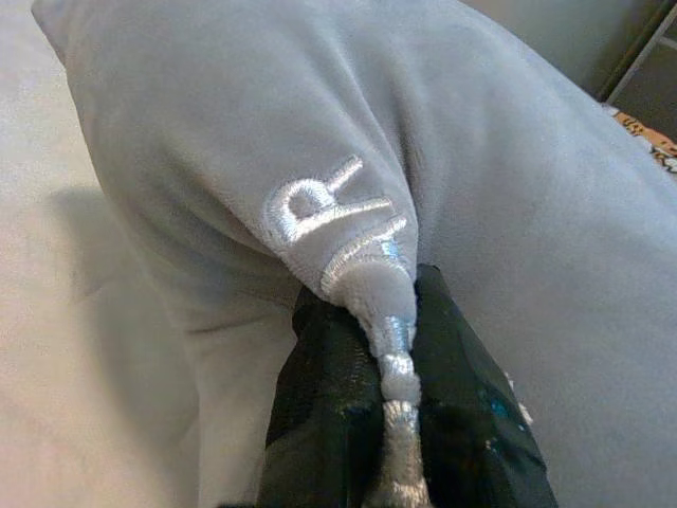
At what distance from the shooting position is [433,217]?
0.102m

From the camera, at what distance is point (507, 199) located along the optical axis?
10.8cm

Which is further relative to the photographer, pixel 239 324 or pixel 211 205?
pixel 239 324

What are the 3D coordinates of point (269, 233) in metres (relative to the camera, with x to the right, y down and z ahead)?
(-0.014, -0.004, 0.079)

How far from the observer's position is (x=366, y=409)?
5.7 cm

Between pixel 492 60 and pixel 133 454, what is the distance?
0.235 metres

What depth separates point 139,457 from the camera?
0.714 ft

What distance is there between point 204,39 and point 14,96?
0.453 m

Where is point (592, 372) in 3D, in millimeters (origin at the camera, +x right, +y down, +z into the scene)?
(52, 24, 91)

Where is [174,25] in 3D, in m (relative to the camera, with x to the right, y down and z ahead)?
(-0.042, -0.057, 0.107)

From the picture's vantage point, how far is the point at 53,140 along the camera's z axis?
393mm

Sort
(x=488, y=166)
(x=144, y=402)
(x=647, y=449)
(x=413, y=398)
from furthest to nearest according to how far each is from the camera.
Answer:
1. (x=144, y=402)
2. (x=488, y=166)
3. (x=647, y=449)
4. (x=413, y=398)

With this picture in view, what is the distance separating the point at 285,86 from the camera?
0.300 ft

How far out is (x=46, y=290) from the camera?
272 mm

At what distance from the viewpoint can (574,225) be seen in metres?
0.109

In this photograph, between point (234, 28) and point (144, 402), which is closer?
point (234, 28)

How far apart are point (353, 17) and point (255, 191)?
64 millimetres

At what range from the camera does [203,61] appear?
0.098 metres

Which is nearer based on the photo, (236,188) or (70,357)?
(236,188)

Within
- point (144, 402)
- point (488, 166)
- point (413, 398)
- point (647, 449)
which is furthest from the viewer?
point (144, 402)

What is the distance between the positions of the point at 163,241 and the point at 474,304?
80mm

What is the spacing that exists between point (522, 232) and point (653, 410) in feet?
0.149

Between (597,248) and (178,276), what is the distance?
110 mm
